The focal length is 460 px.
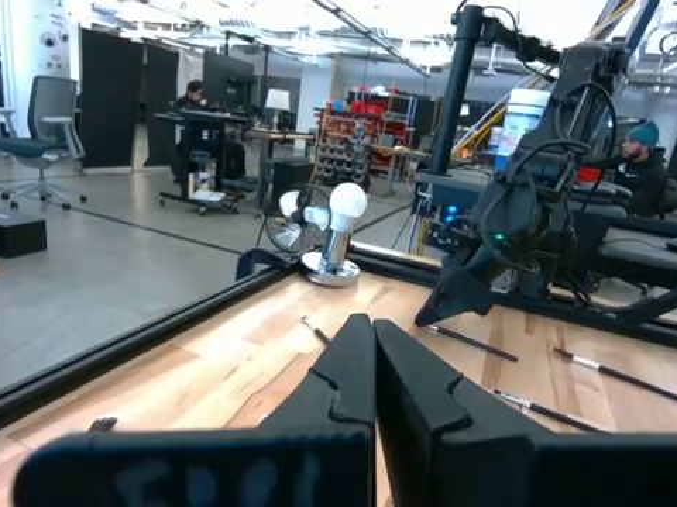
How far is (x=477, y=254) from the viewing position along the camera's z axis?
479 millimetres

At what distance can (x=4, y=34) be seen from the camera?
3.595m

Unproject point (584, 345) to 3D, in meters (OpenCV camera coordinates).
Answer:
(0.258, 0.097, 0.476)

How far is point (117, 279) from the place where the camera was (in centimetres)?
220.7

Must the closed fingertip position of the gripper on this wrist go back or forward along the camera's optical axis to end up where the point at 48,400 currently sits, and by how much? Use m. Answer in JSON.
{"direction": "forward", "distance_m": 0.215}

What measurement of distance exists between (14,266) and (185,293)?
87.7cm

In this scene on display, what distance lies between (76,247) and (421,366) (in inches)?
111.50

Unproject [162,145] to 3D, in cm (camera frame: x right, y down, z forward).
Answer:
(-153.6, -94.3, 397.8)

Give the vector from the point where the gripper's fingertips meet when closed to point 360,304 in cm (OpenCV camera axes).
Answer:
(1.5, 3.8, 40.3)

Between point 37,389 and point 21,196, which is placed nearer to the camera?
point 37,389

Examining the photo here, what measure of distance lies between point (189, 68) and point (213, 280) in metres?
2.834

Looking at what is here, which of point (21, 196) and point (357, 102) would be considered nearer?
point (21, 196)

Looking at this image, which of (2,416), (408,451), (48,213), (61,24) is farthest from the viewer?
(61,24)

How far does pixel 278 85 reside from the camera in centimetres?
412.8

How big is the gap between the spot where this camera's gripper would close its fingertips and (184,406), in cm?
26.8

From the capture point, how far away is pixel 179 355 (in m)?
0.386

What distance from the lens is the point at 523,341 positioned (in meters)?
0.472

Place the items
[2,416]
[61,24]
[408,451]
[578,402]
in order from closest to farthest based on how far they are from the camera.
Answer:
[408,451], [2,416], [578,402], [61,24]

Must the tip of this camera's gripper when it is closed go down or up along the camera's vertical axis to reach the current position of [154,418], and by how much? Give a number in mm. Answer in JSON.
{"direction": "down", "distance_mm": 96}

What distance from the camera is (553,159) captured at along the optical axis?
45.9 centimetres

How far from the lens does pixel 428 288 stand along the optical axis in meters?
0.586

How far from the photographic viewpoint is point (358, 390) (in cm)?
6.9

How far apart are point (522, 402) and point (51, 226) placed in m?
3.044

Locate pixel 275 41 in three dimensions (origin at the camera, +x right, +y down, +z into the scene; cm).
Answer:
(-56.8, -191.7, 412.3)

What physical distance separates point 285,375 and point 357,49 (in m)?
4.046

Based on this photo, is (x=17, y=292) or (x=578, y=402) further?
(x=17, y=292)

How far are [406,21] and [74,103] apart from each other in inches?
108.27
